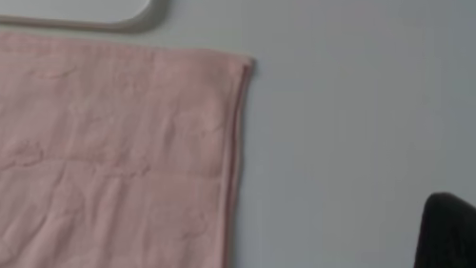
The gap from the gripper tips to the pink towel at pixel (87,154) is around 32.9 centimeters.
